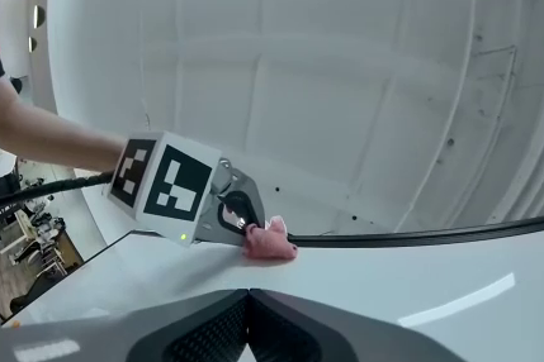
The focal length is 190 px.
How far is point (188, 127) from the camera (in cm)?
295.0
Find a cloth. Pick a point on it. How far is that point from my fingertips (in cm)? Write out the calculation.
Where the fingertips would meet: pixel (235, 289), depth ≈ 10.7 cm
Cloth: pixel (272, 243), depth ≈ 24.6 cm
Ahead = object depth - fingertip depth = 24.6 - 10.7 = 13.9 cm
Right of the fingertips ≈ 3.9 cm
Down from the fingertips ≈ 0.5 cm
Straight-line distance = √(ahead² + right² + down²) = √(13.9² + 3.9² + 0.5²) = 14.4 cm
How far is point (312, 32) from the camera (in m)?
1.529
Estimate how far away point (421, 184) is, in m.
1.058
